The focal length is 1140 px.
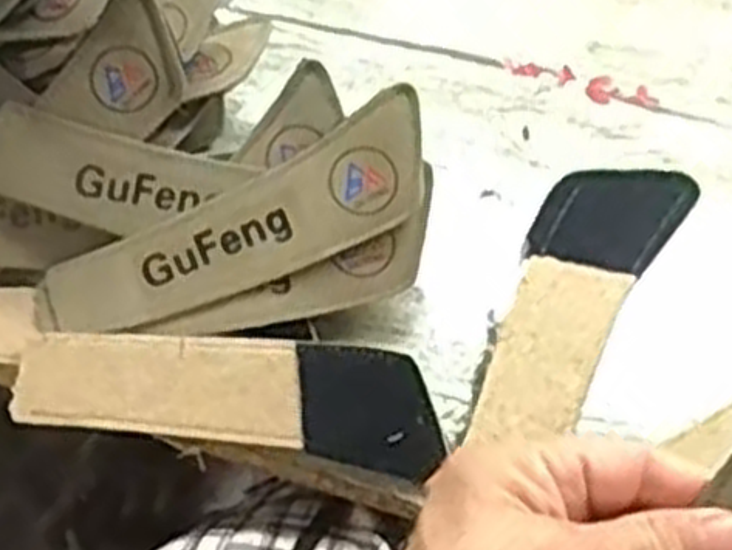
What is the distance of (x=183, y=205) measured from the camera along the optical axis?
436mm

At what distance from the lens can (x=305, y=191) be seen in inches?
16.87

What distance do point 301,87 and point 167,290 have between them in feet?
0.31

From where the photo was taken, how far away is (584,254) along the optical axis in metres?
0.46

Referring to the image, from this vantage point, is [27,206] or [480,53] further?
[480,53]

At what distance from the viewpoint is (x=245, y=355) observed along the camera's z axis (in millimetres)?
416

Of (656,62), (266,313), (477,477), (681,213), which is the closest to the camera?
(477,477)

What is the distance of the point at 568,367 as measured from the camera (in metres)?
0.43

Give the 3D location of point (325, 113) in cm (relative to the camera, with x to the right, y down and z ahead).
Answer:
(-1.6, -6.2, 44.1)

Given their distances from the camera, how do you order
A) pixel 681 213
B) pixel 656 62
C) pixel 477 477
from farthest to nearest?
pixel 656 62, pixel 681 213, pixel 477 477

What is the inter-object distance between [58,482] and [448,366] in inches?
20.49

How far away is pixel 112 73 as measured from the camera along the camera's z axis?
438 mm

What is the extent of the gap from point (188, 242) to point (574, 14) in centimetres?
23.4

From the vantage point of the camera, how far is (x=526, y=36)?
1.770ft

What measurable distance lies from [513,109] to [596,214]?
0.07 meters

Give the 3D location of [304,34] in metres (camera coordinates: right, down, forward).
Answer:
(-0.029, -0.114, 0.539)

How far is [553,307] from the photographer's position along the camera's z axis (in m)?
0.45

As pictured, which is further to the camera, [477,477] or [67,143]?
[67,143]

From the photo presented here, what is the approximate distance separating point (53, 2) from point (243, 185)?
0.10 metres

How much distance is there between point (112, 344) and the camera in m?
0.41

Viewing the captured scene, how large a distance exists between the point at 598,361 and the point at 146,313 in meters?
0.17

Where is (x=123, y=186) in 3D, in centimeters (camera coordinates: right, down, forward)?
(-9.4, -3.4, 43.7)

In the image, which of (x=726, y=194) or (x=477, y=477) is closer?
(x=477, y=477)
